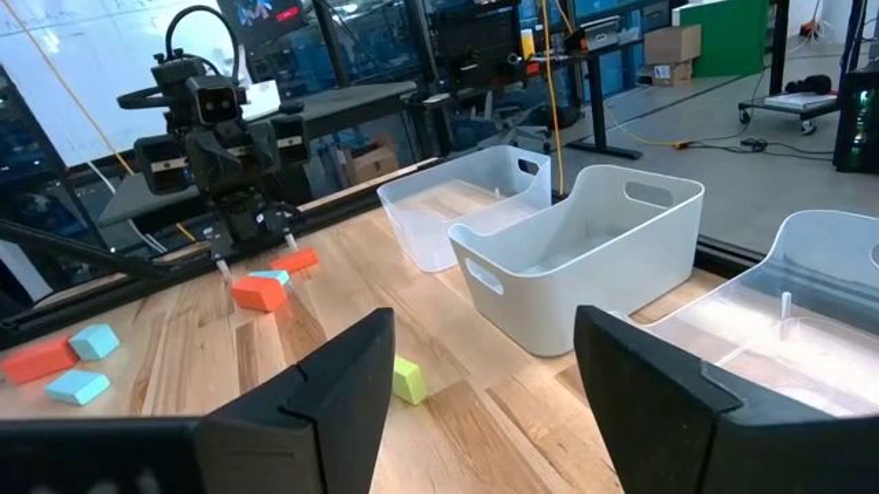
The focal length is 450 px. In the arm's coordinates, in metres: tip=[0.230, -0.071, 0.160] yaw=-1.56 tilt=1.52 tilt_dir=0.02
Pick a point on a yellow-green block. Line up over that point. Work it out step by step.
Yellow-green block: pixel (409, 389)
Where the gripper would land: below the image
Offset right in the image ≈ -0.076 m
Offset up in the image ≈ 0.169 m
Image right, in the arm's axes = (cos(yaw), sin(yaw)) = (cos(-1.56), sin(-1.56)) = (0.011, -1.000)
Image up, in the arm's axes = (-sin(yaw), cos(yaw)) = (1.000, 0.011)
Move = offset right * image right + offset up * image up = -0.076 * (0.011, -1.000) + 0.169 * (1.000, 0.011) = (0.168, 0.078) m
New position = tip + move = (0.230, -0.071) + (0.168, 0.078) = (0.398, 0.007) m
Distance to move = sqrt(0.168^2 + 0.078^2) = 0.185 m
Already lined up (within 0.02 m)? 0.185 >= 0.02, so no
